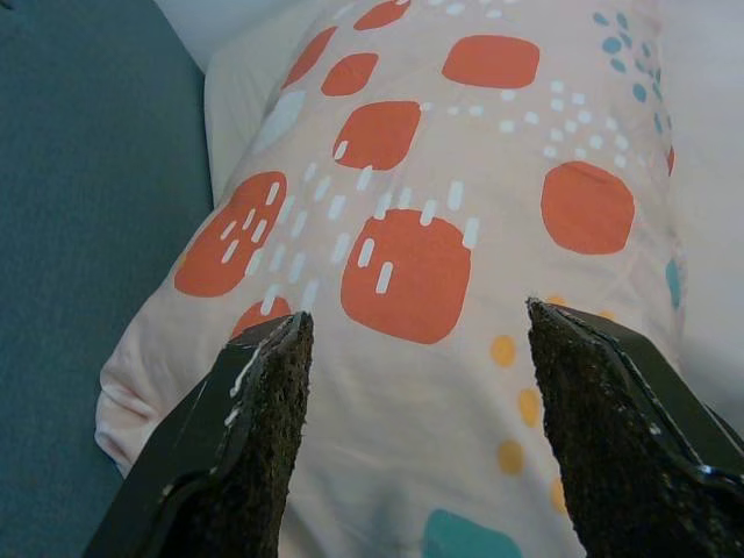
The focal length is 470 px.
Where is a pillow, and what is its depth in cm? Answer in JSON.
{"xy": [456, 162], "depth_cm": 24.8}
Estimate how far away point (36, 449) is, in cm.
23.2
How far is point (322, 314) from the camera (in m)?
0.236
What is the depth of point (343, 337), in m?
0.229
